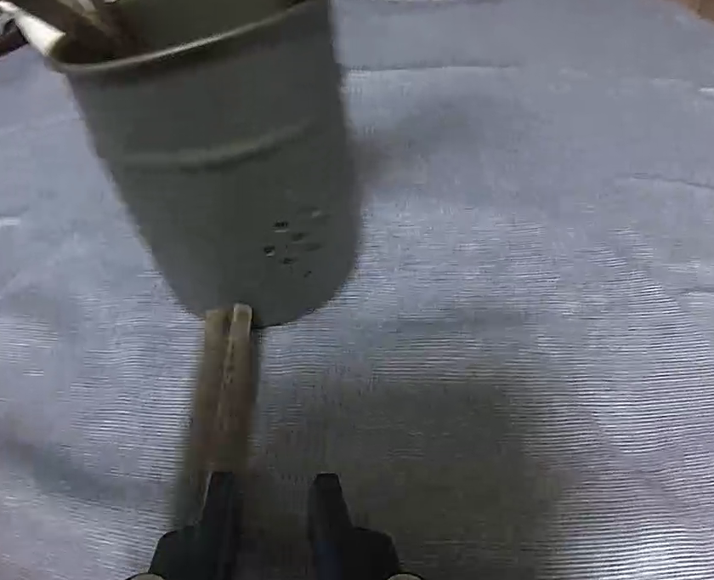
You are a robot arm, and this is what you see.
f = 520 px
distance camera to the chopsticks seen at (219, 395): 5.7 in
the holder seen at (219, 150) z distance from camera: 4.5 in
straight-line distance the holder seen at (219, 150) to the chopsticks seen at (219, 395): 2.8 in
measured depth of the surface at (501, 555): 4.6 in
the surface at (301, 211) depth from viewpoint: 5.4 in
the surface at (615, 456) depth from viewpoint: 5.2 in
distance camera to the surface at (603, 96): 10.4 in
